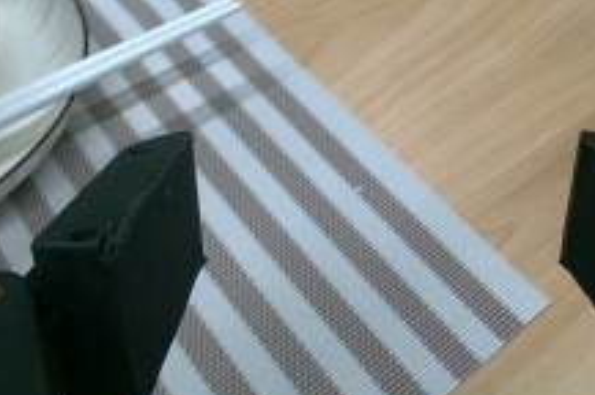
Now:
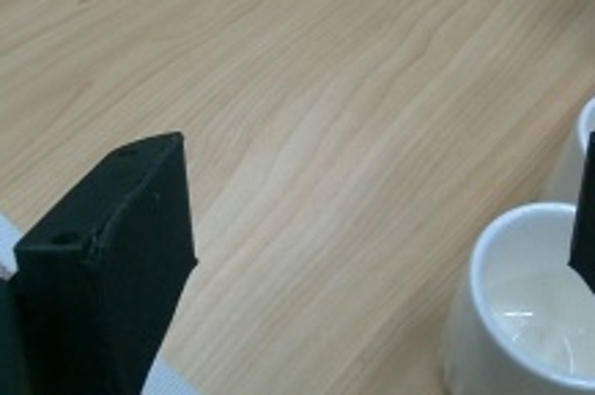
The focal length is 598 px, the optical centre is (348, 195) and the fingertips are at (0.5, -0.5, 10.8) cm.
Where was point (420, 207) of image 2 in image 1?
out of view
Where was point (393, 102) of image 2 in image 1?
out of view
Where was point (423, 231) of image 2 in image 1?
out of view
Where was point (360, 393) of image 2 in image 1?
[531, 180]
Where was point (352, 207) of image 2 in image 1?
[534, 44]
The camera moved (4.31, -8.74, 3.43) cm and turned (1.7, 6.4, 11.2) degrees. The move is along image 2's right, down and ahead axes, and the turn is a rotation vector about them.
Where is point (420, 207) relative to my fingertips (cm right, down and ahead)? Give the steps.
In image 1: out of view, so can't triangulate
Depth ≈ 28.2 cm
Right of the camera = (x − centre x) × depth / focal length = (420 − 348) × 28.2 / 598 = 3.4 cm
Down from the camera = (y − centre y) × depth / focal length = (207 − 195) × 28.2 / 598 = 0.6 cm
From the fingertips = (right, down, depth) − fingertips = (3.4, 0.6, 28.2) − (0.5, -0.5, 10.8) = (2.9, 1.1, 17.4) cm
Would the fingertips close on that exact spot? no
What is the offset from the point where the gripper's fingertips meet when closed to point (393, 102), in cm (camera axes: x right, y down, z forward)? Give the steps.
In image 1: out of view, so can't triangulate
Depth ≈ 32.3 cm
Right of the camera = (x − centre x) × depth / focal length = (393 − 348) × 32.3 / 598 = 2.4 cm
Down from the camera = (y − centre y) × depth / focal length = (102 − 195) × 32.3 / 598 = -5.0 cm
From the fingertips = (right, down, depth) − fingertips = (2.4, -5.0, 32.3) − (0.5, -0.5, 10.8) = (1.9, -4.5, 21.5) cm
Would the fingertips close on that exact spot? no
